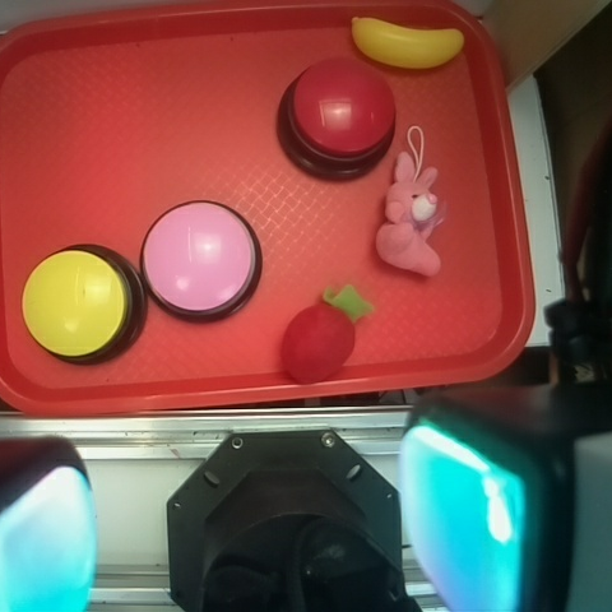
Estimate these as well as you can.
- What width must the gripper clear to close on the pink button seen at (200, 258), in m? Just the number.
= 0.084
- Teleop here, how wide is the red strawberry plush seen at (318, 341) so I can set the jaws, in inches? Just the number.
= 1.8
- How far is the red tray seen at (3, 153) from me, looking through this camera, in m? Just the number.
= 0.335
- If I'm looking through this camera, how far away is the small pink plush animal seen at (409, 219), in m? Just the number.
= 0.289
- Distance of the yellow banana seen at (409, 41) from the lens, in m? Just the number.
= 0.313
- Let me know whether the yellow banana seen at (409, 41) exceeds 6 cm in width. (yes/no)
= No
